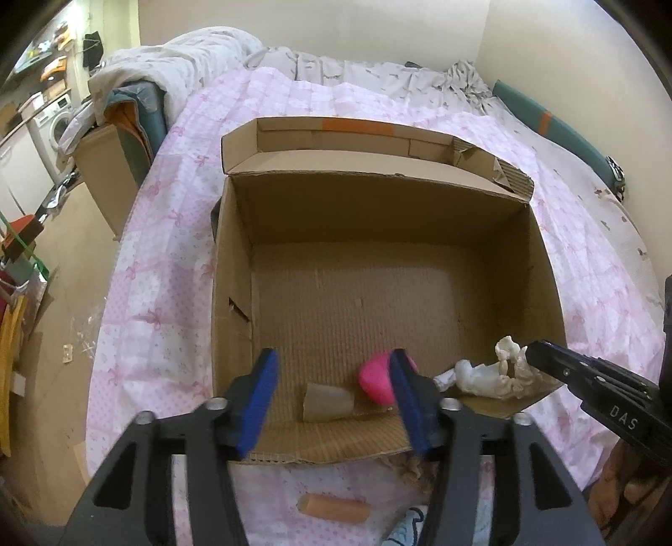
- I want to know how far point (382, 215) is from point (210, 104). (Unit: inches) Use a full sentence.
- The Euclidean distance from point (382, 215) to point (210, 104) measures 18.1in.
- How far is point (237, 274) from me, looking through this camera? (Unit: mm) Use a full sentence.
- Looking through the camera, point (237, 274) is about 186mm away.
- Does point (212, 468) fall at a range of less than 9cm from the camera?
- yes
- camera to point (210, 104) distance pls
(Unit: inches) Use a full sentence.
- The depth of point (210, 104) is 15.4in.
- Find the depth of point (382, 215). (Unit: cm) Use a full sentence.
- The distance between the lens and point (382, 215) is 22.6cm.
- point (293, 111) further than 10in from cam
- yes
